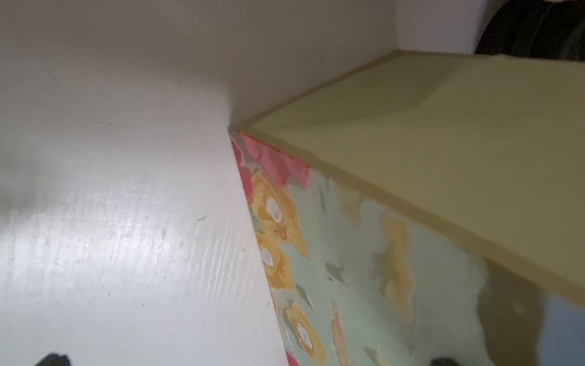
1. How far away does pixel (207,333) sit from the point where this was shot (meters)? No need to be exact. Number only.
0.18
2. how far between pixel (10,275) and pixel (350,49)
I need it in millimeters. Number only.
170
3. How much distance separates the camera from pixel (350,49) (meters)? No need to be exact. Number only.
0.18
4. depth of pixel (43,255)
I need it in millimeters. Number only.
124
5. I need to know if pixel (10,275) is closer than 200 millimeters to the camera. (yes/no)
Yes.
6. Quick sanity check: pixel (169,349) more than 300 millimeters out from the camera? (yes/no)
No.
